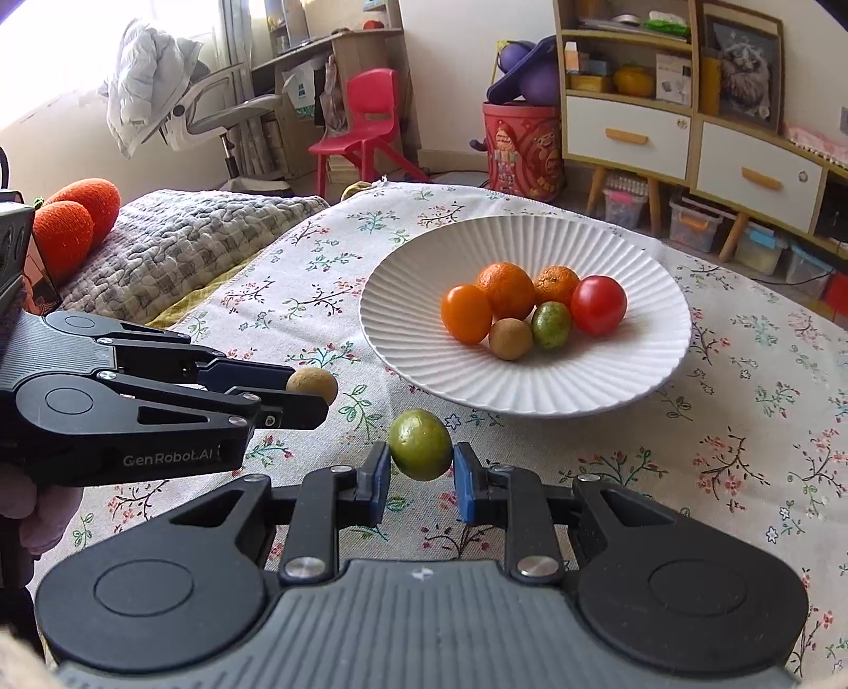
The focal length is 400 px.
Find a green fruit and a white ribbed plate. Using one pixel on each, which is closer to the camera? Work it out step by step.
Green fruit: at (551, 319), depth ≈ 23.0 cm
White ribbed plate: at (590, 376), depth ≈ 19.9 cm
Comparison: 19.9 < 23.0
Closer to the camera: white ribbed plate
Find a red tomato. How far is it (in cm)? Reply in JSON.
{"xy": [599, 302], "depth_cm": 21.8}
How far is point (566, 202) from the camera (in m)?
1.178
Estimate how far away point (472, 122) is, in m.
1.378
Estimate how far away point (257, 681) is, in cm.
3.2
